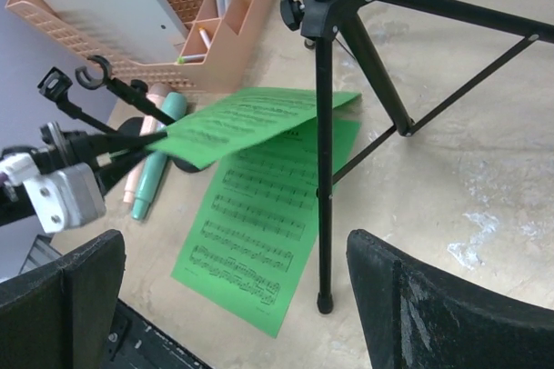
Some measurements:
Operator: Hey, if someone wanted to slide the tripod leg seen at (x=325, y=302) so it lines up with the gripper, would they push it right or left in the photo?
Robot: left
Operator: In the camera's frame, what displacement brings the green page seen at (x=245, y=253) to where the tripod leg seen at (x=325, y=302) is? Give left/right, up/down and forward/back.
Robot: right: 0.089 m, down: 0.040 m, back: 0.109 m
